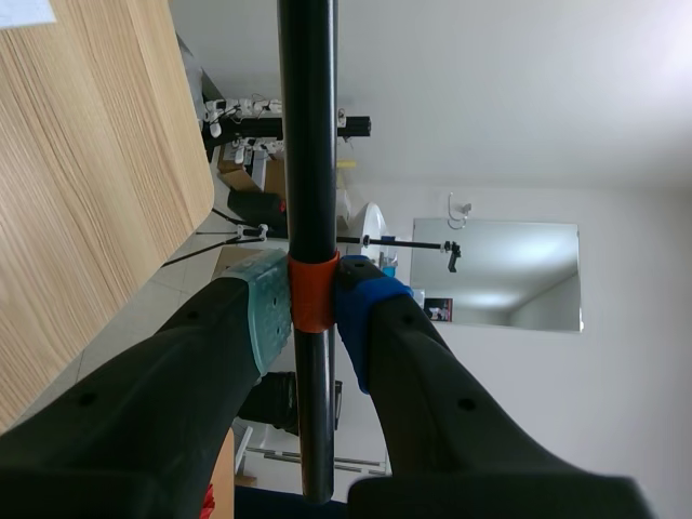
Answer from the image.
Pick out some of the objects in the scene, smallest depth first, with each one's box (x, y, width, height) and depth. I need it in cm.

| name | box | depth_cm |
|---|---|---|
| white sink | [346, 202, 42, 62] | 213.7 |
| cardboard box | [217, 145, 70, 55] | 222.3 |
| rectangular mirror | [411, 218, 172, 114] | 240.8 |

